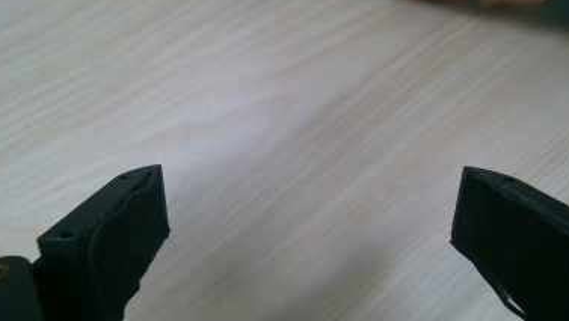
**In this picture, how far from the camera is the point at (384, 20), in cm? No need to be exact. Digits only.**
17

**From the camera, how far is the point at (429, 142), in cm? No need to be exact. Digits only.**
14

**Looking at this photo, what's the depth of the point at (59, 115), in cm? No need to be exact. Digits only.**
14

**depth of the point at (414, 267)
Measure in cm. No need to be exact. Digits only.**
12

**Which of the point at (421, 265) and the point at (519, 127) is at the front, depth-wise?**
point at (421, 265)

